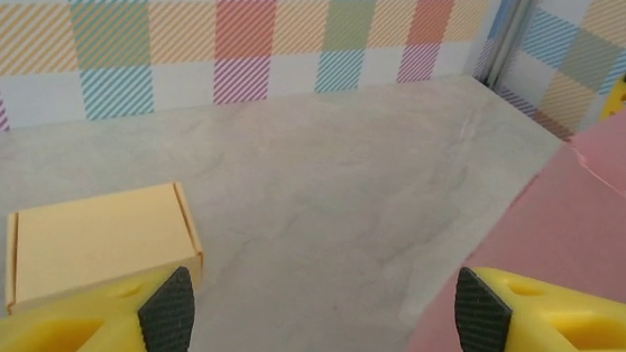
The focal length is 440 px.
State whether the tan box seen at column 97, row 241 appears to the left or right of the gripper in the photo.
left
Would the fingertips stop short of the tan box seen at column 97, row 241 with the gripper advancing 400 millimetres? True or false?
false
